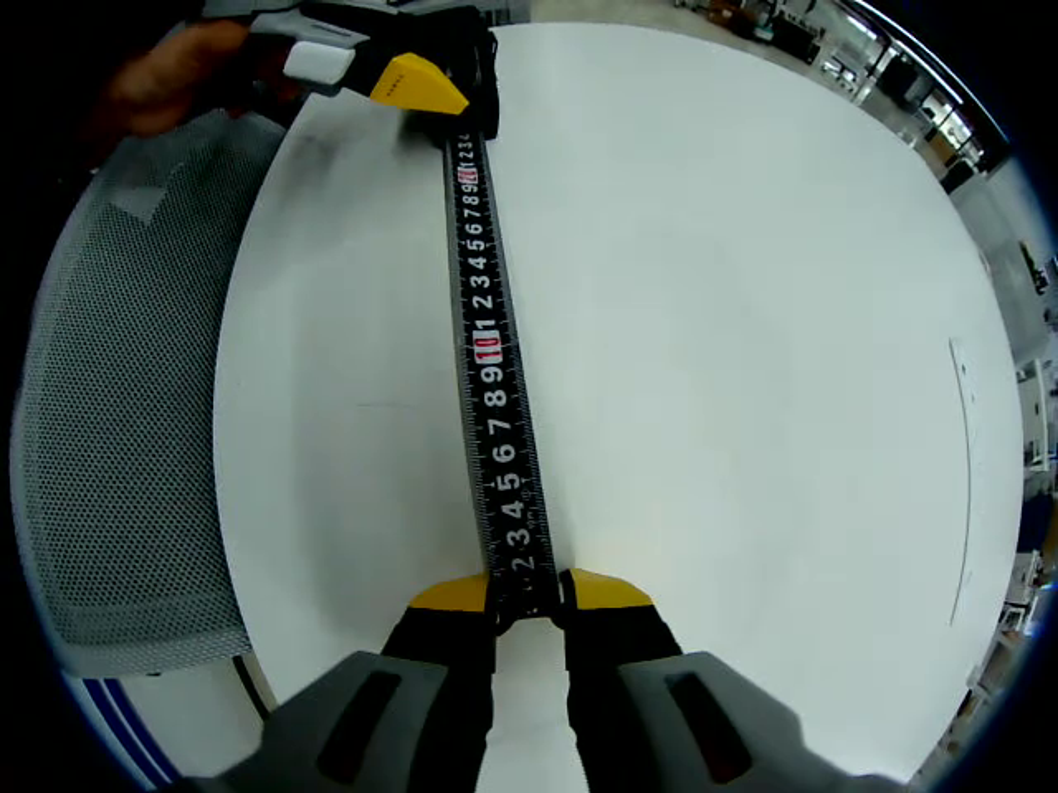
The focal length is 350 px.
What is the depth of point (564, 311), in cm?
14.3
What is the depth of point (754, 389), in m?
0.136
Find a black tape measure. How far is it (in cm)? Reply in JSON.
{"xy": [498, 422], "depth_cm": 11.9}
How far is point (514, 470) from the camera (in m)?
0.116
